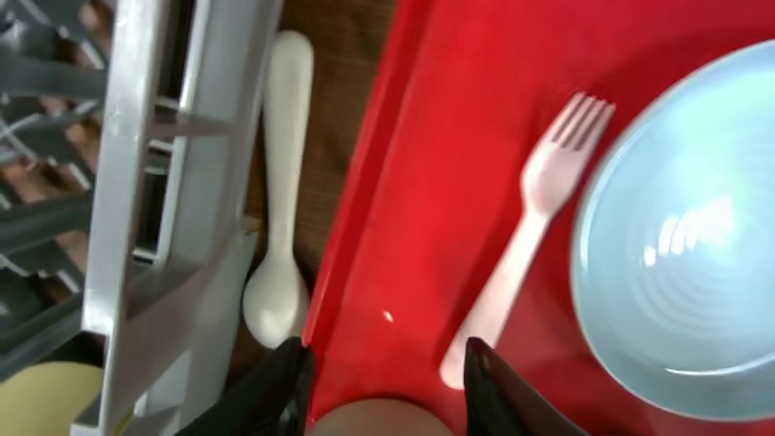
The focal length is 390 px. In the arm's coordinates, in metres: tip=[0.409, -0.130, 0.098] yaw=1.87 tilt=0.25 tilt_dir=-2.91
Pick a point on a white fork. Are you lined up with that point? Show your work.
White fork: pixel (532, 230)
Where the gripper would land: (383, 241)
Error right in the image ≈ 0.073 m
Error up in the image ≈ 0.008 m
Image right, in the arm's axes = (cos(yaw), sin(yaw)) = (cos(1.87), sin(1.87)) = (-0.295, 0.956)
Image up, in the arm's axes = (-sin(yaw), cos(yaw)) = (-0.956, -0.295)
Move = error right * image right + error up * image up = 0.073 * (-0.295, 0.956) + 0.008 * (-0.956, -0.295) = (-0.029, 0.067) m
Target = tip + move = (0.409, -0.130) + (-0.029, 0.067) = (0.380, -0.063) m
Distance to move = sqrt((-0.029)^2 + 0.067^2) = 0.073 m
Lined up (within 0.02 m)? 0.073 >= 0.02, so no
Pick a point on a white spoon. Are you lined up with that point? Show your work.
White spoon: pixel (281, 218)
Where the gripper would land: (383, 241)
Error right in the image ≈ -0.050 m
Error up in the image ≈ 0.012 m
Image right, in the arm's axes = (cos(yaw), sin(yaw)) = (cos(1.87), sin(1.87)) = (-0.295, 0.956)
Image up, in the arm's axes = (-sin(yaw), cos(yaw)) = (-0.956, -0.295)
Move = error right * image right + error up * image up = -0.050 * (-0.295, 0.956) + 0.012 * (-0.956, -0.295) = (0.003, -0.051) m
Target = tip + move = (0.409, -0.130) + (0.003, -0.051) = (0.412, -0.181) m
Distance to move = sqrt(0.003^2 + (-0.051)^2) = 0.051 m
Lined up (within 0.02 m)? 0.051 >= 0.02, so no
